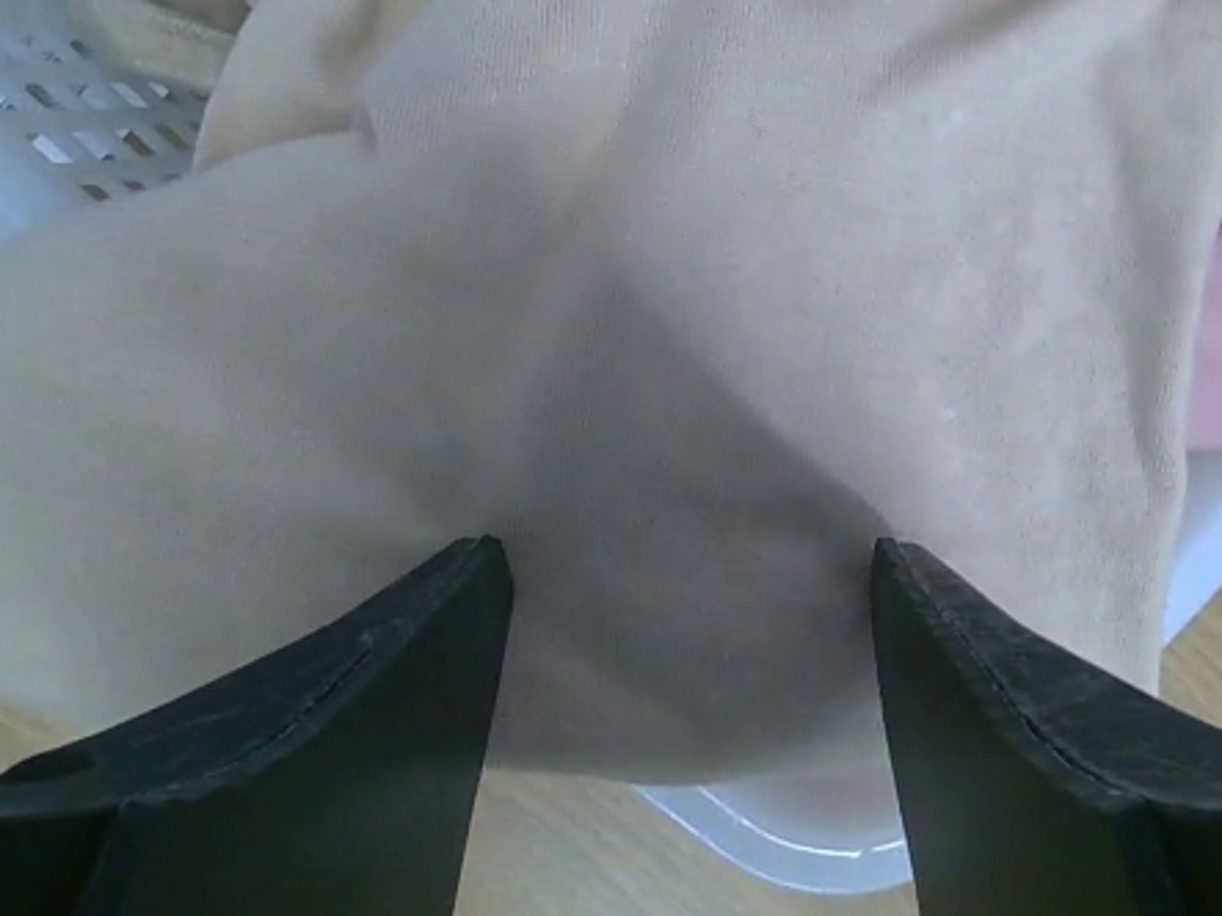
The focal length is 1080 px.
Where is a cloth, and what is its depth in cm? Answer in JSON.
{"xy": [743, 235], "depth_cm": 14.1}
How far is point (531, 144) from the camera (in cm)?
13.7
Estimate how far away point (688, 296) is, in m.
0.141
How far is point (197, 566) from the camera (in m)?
0.138
